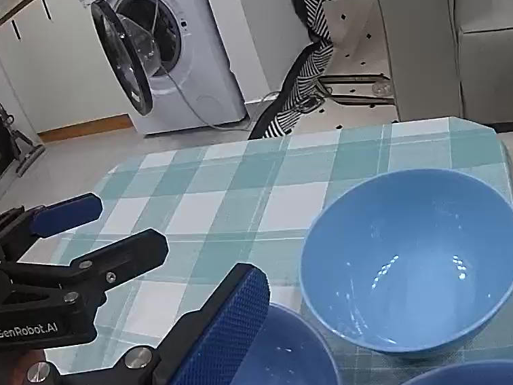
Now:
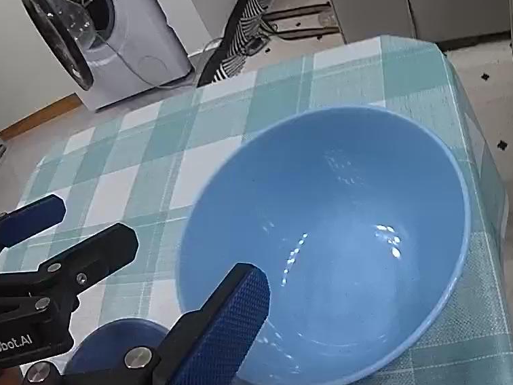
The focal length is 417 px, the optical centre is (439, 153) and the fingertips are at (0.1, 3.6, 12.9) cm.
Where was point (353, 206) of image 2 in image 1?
[430, 242]
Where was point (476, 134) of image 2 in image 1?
out of view
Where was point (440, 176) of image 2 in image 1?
[503, 224]
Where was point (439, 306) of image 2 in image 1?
[491, 312]
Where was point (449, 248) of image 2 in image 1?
[505, 274]
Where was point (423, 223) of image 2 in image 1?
[486, 257]
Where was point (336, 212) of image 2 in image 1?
[417, 246]
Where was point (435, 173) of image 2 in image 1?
[500, 222]
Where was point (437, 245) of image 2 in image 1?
[495, 272]
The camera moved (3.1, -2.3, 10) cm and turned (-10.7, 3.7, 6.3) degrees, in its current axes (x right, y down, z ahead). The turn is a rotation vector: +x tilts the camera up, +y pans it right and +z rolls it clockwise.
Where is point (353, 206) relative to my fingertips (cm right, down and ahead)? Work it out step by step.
In image 1: (430, 242)
Lens distortion: small
Corrected for the turn = (430, 242) rotated by (10.7, -3.7, -6.3) degrees = (409, 165)
Disparity in x = 409 - 353 = 56 px
Pixels from centre = 409 - 439 = -30 px
Depth = (focal length * move right - pixels from centre * move ahead) / disparity = (417 * 3.1 - (-30) * 10) / 56 = (1292.7 - (-300)) / 56 = 1592.7 / 56 = 28.4 cm
Right of the camera ~ -6.0 cm
Down from the camera ~ 3.7 cm
Offset = (right, down, depth) - fingertips = (-6.0, 3.7, 28.4) - (0.1, 3.6, 12.9) = (-6.1, 0.1, 15.5) cm
Is that point where the fingertips would close? no
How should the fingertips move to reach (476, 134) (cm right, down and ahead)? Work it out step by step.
In image 1: out of view, so can't triangulate
Estimated depth ~ 36.9 cm
Right of the camera = (x - centre x) * depth / focal length = (476 - 439) * 36.9 / 417 = 3.3 cm
Down from the camera = (y - centre y) * depth / focal length = (134 - 153) * 36.9 / 417 = -1.7 cm
Offset = (right, down, depth) - fingertips = (3.3, -1.7, 36.9) - (0.1, 3.6, 12.9) = (3.2, -5.3, 24.0) cm
Is that point where the fingertips would close? no
